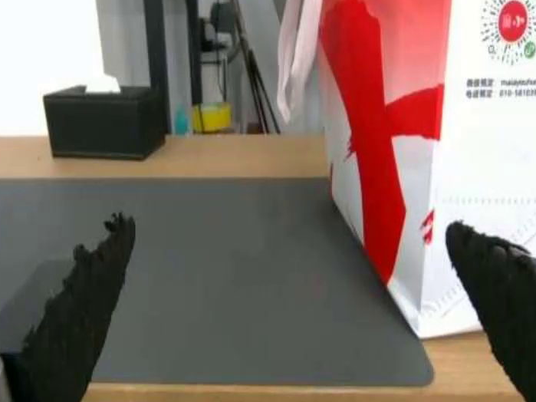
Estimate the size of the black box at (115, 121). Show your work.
Real size ≈ 23.0 cm
Edge pixels: (47, 120), (164, 123)
Size in the image = √((164 − 47)² + (123 − 120)²) = 117 px
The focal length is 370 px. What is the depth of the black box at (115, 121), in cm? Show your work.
Distance = focal length × real size ÷ size in the image = 370 × 23.0 ÷ 117 = 72.7 cm
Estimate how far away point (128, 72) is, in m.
1.00
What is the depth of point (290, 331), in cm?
34.5
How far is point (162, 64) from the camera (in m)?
1.00
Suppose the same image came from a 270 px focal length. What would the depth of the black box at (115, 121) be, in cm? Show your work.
Distance = focal length × real size ÷ size in the image = 270 × 23.0 ÷ 117 = 53.1 cm
